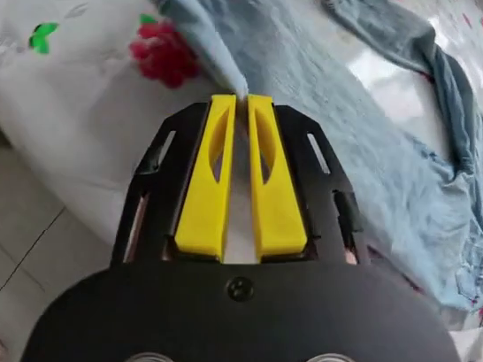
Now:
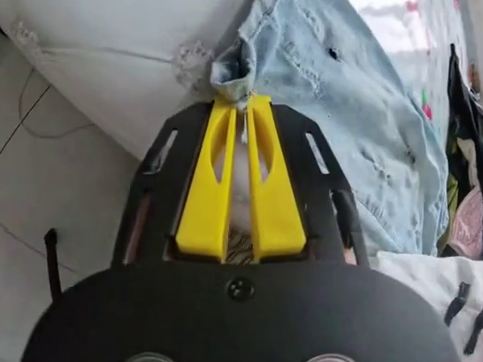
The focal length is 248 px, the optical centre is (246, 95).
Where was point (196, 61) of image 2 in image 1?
hidden
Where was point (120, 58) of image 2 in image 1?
[86, 189]
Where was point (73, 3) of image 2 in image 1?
[54, 151]
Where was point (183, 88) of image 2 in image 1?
hidden
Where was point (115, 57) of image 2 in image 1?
[82, 188]
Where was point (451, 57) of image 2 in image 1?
out of view
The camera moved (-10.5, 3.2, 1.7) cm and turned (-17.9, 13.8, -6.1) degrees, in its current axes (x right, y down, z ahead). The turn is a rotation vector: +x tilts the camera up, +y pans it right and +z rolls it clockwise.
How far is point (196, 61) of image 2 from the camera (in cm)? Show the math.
In image 1: hidden, so can't triangulate
Depth ≈ 15.9 cm
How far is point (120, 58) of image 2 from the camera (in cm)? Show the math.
In image 1: (86, 189)
Lens distortion: too large to triangulate
Depth ≈ 13.3 cm
